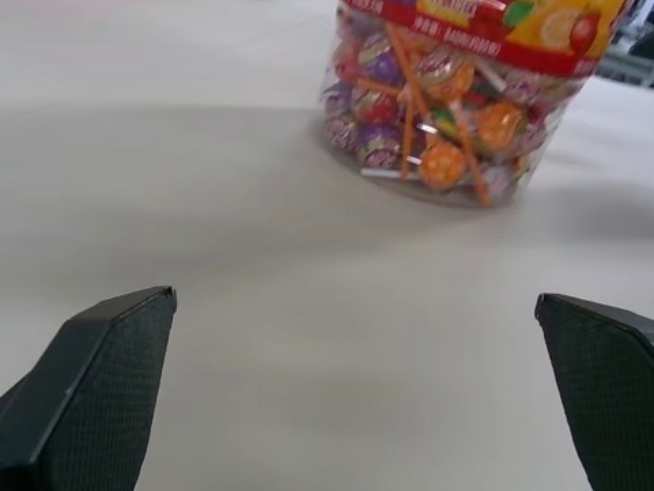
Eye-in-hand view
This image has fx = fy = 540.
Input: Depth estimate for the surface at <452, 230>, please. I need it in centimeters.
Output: 28.4 cm
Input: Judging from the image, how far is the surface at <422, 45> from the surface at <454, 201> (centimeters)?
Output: 8.8 cm
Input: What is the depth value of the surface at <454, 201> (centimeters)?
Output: 30.6 cm
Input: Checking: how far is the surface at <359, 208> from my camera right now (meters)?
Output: 0.280 m
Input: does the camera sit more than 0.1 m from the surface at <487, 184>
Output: Yes
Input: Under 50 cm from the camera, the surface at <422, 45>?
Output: Yes
